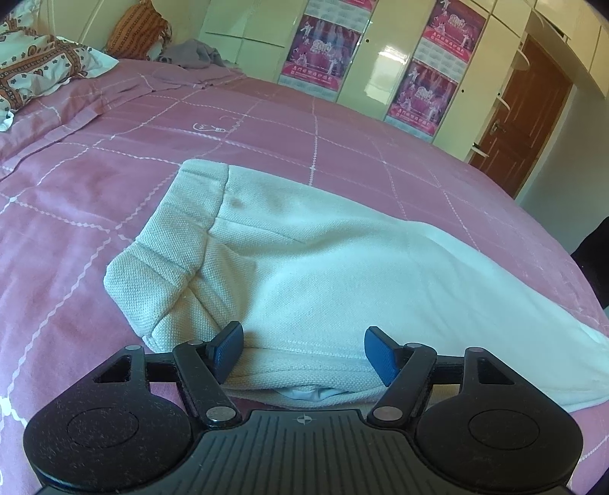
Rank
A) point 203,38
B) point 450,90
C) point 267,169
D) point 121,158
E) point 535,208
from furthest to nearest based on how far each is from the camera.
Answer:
point 535,208
point 450,90
point 203,38
point 267,169
point 121,158

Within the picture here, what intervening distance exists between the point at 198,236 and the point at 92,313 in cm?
8.4

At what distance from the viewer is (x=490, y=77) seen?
142.9 cm

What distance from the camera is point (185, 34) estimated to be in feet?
3.58

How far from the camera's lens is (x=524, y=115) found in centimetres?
193.5

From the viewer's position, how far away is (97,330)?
0.13 meters

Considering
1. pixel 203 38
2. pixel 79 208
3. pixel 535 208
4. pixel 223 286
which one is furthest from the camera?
pixel 535 208

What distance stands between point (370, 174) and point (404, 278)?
0.32 m

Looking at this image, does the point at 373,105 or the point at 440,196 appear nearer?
the point at 440,196

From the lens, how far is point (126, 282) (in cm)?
13.6

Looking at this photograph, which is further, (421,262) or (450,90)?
(450,90)

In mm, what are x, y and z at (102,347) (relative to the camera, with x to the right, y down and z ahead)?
(-111, 45, 126)

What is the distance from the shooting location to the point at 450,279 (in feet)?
0.92

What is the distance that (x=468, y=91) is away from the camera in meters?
1.54

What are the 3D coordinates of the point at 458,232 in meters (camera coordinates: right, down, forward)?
(0.273, -0.059, 0.452)

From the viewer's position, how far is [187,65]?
0.81m

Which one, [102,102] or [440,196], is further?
[440,196]

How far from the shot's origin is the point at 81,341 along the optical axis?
122 millimetres

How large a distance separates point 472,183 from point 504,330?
2.600 feet

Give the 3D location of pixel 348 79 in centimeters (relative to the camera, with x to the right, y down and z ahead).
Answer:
(28.9, -121.6, 157.2)

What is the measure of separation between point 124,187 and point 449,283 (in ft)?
1.14

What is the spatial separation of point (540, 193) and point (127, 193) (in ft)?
11.54

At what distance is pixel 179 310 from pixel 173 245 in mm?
39
